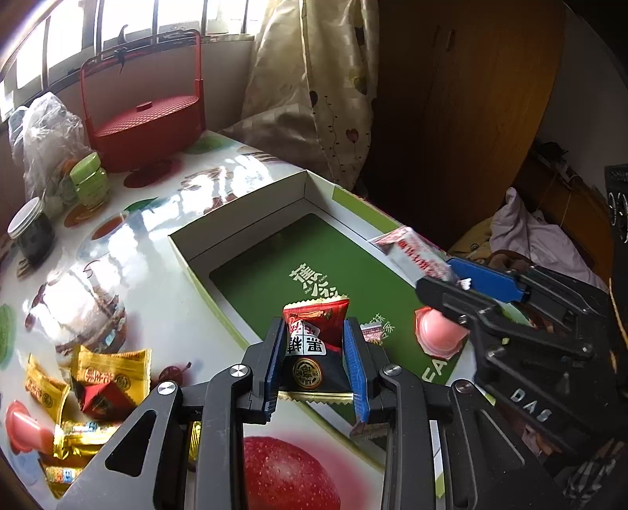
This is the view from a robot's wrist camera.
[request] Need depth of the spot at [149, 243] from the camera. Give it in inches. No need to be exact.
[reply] 8 inches.
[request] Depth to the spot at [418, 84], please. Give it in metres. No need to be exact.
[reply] 0.58 metres.
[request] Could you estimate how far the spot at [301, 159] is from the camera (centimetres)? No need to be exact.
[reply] 56 centimetres.
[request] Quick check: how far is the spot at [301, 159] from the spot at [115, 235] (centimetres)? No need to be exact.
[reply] 47 centimetres.
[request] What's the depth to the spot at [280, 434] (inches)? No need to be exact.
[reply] 5 inches.
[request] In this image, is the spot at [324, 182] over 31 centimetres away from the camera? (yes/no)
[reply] No.
